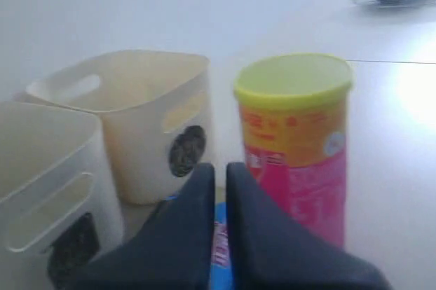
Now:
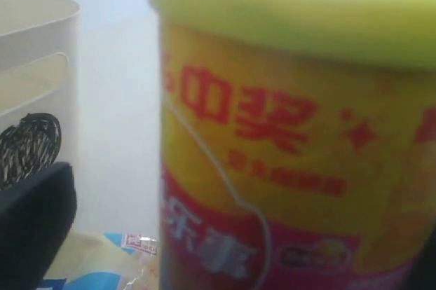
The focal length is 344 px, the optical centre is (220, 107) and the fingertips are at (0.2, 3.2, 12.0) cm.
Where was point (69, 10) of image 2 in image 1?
[203, 66]
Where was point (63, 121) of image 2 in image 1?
[205, 128]
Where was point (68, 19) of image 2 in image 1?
[203, 71]
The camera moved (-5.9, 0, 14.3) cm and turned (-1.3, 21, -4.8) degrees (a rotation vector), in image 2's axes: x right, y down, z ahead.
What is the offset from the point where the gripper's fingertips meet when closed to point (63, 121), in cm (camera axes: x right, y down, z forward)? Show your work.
In image 1: (205, 128)
Lens distortion: small
With the camera's turn undone = (205, 128) rotated by (1.3, -21, 4.8) degrees = (69, 115)
Parallax in x = 69 − 63 = 6 px, too small to triangulate
Estimated depth ≈ 27.9 cm
Right of the camera = (x − centre x) × depth ÷ focal length = (63 − 220) × 27.9 ÷ 344 = -12.7 cm
Down from the camera = (y − centre y) × depth ÷ focal length = (121 − 107) × 27.9 ÷ 344 = 1.1 cm
From the fingertips = (right, down, depth) − fingertips = (-12.7, 1.1, 27.9) − (0.2, 3.2, 12.0) = (-12.9, -2.1, 15.9) cm
Would the fingertips close on that exact spot? no
